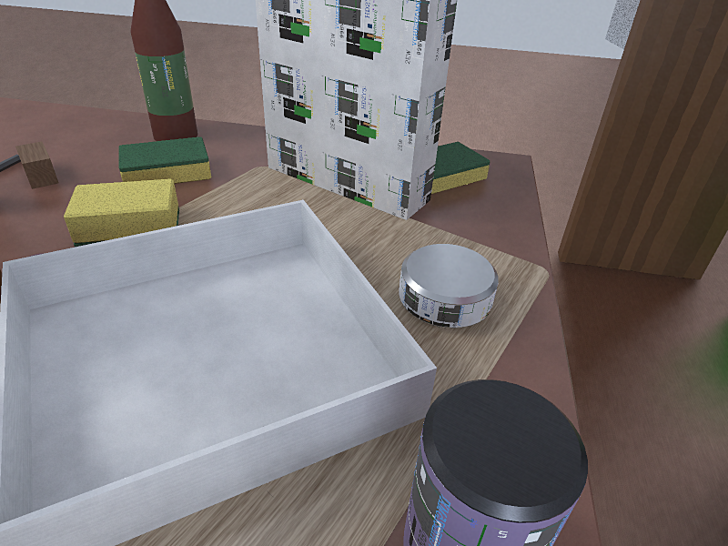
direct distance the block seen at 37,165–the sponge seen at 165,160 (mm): 140
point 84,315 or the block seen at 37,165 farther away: block seen at 37,165
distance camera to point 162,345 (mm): 418
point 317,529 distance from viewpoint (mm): 310
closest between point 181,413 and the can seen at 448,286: point 181,413
